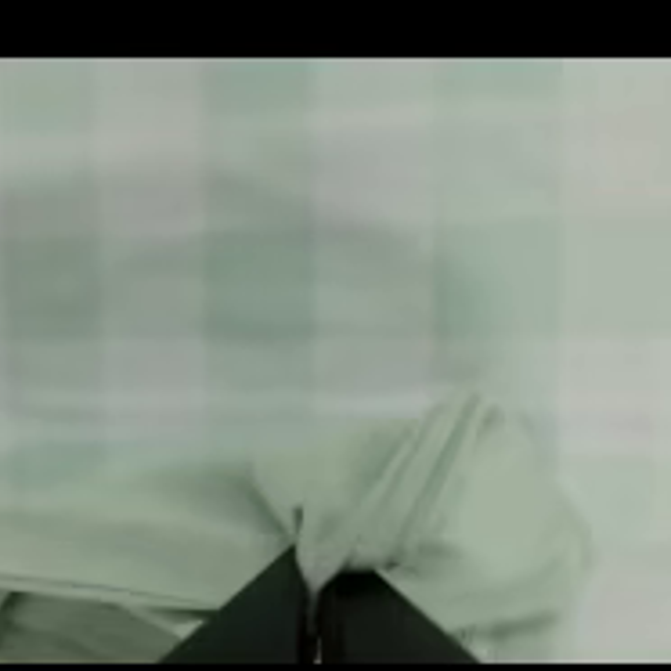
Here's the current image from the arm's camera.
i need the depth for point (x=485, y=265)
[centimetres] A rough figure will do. Approximately 27 centimetres.
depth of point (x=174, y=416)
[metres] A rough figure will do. It's about 0.30 metres away.
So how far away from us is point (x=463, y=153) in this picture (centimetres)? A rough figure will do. Roughly 27 centimetres from the viewpoint.
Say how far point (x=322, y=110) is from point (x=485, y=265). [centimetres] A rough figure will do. I'd say 8 centimetres.
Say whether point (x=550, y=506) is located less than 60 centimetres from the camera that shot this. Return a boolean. true
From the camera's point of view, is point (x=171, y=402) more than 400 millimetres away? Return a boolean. false
